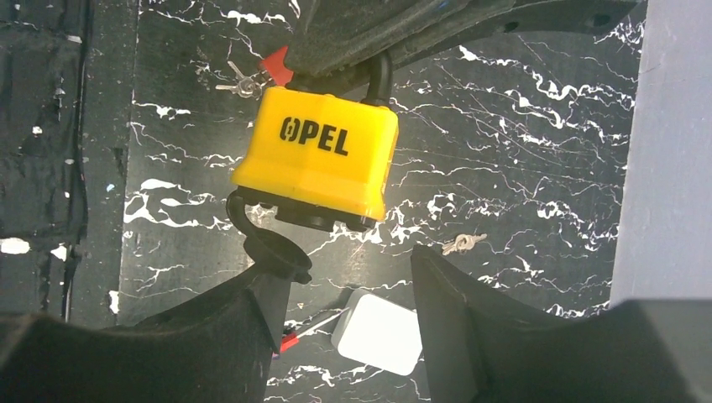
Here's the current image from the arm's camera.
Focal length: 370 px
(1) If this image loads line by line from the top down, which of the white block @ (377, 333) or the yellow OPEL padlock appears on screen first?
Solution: the yellow OPEL padlock
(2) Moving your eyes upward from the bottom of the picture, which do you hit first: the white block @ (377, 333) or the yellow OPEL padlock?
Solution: the white block
